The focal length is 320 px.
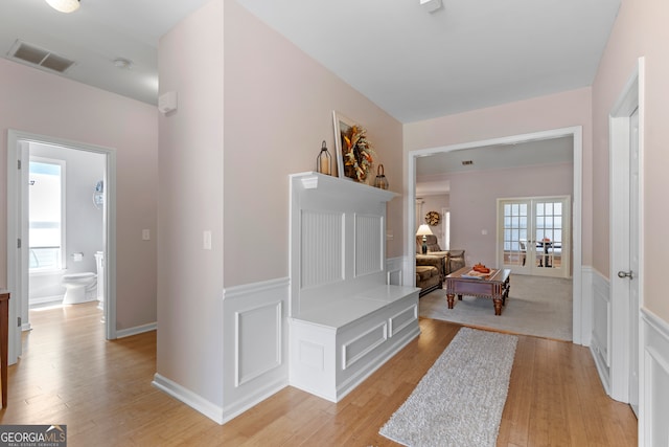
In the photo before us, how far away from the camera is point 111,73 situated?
10.3ft

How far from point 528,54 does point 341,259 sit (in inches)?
96.9

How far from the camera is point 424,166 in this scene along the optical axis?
8039 millimetres

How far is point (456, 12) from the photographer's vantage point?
87.6 inches

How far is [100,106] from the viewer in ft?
11.5

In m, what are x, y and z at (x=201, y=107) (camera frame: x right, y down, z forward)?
(-0.90, -0.79, 2.16)

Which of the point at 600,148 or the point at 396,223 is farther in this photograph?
the point at 396,223

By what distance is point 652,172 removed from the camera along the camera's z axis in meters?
1.49

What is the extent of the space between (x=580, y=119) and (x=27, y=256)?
595 centimetres

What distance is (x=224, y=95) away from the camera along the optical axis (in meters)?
2.03

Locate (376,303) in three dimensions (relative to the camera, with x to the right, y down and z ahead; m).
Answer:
(0.40, 0.75, 2.99)

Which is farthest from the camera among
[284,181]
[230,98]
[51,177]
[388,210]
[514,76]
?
[51,177]

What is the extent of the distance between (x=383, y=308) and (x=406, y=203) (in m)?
2.12

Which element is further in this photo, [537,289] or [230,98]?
[537,289]

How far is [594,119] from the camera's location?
3189 mm

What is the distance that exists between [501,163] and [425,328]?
5587 millimetres

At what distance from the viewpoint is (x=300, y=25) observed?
7.86 feet

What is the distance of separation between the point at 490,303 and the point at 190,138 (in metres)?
4.93

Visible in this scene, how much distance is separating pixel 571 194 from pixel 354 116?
655 cm

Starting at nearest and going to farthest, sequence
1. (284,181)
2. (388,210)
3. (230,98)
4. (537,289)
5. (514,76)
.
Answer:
(230,98) < (284,181) < (514,76) < (388,210) < (537,289)

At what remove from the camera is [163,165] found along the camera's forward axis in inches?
96.6

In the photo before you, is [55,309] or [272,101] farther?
[55,309]

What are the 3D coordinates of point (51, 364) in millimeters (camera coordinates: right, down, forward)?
(-2448, 1221, 2758)
